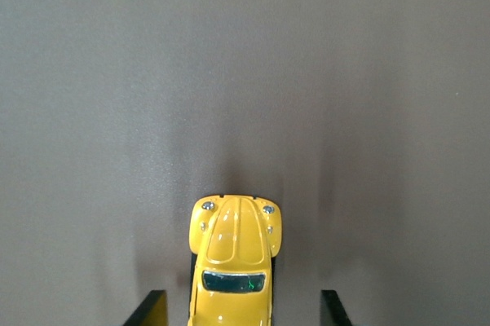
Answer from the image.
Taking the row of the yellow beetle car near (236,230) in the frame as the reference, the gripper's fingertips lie below it.
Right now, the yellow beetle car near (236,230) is 0.041 meters from the gripper tips.
